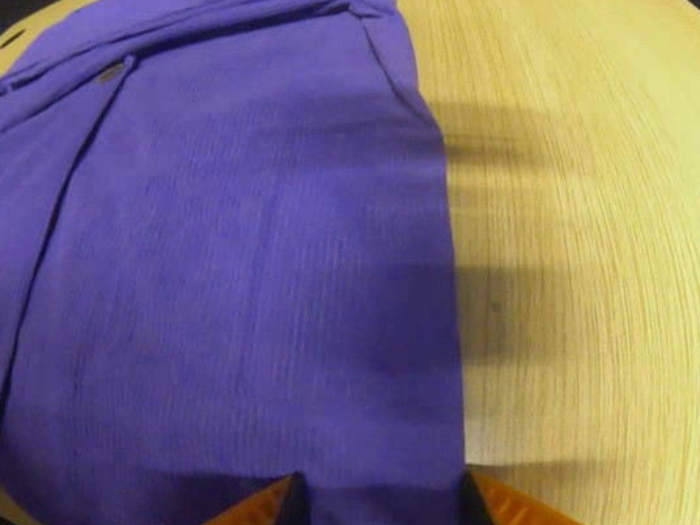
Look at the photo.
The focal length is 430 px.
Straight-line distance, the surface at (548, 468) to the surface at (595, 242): 10.3 centimeters.
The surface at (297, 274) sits 15.1 centimeters from the camera.
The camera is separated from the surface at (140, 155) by 18.2 centimeters.
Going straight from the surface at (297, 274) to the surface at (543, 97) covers 16.4 centimeters.
